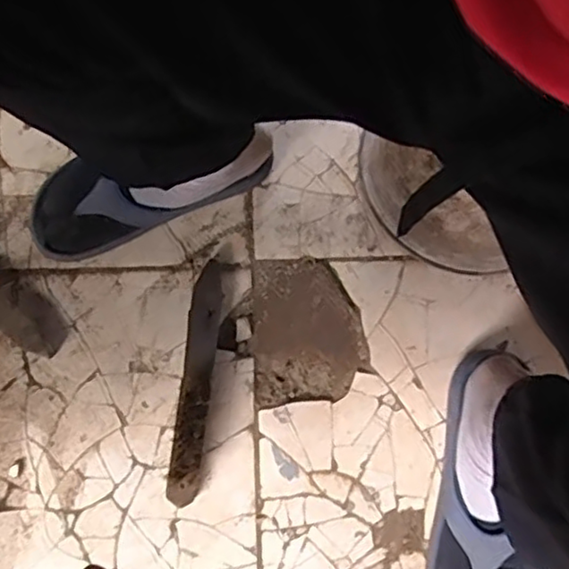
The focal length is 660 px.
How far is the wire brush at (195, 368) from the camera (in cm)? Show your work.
Edge pixels: (209, 260), (181, 507)
True size across the line of sight ≈ 24.6 cm
Size in pixels = √((209 - 181)² + (507 - 260)²) = 249 px
Distance = focal length × true size / size in pixels = 660 × 24.6 / 249 = 65.2 cm
